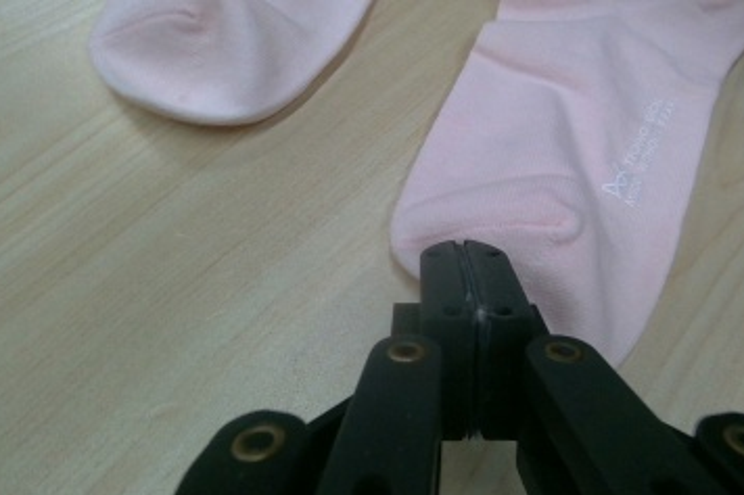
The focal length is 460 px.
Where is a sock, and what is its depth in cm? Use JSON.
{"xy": [552, 174], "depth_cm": 11.4}
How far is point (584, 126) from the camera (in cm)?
13.3
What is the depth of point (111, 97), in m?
0.137
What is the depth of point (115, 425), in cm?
9.9
